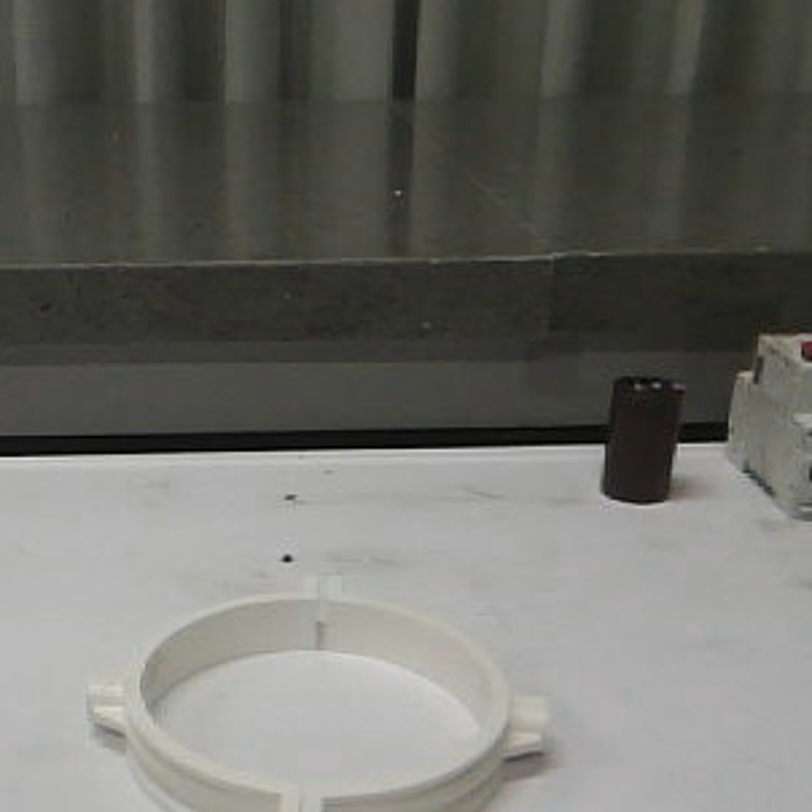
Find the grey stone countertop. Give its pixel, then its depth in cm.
(375, 224), 125.1 cm
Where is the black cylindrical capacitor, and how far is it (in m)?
(643, 415), 0.574 m
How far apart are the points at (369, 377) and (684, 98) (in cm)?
75.1
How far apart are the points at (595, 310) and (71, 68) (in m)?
0.751
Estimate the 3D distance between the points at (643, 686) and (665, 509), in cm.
15.9
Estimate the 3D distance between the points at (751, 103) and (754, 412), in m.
0.819
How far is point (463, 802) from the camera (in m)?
0.384
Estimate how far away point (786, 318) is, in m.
0.629
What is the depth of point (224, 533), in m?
0.577
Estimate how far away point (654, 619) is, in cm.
49.6
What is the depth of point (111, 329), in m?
0.628
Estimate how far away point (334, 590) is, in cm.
52.4
